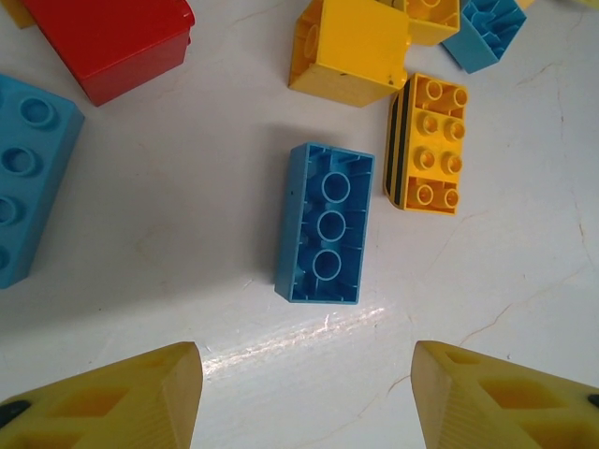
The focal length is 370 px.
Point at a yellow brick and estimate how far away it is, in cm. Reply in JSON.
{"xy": [350, 42], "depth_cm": 14.0}
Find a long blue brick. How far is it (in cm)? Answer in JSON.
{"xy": [489, 22], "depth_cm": 19.1}
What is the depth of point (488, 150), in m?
0.211
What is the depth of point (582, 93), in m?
0.239
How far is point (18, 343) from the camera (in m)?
0.131
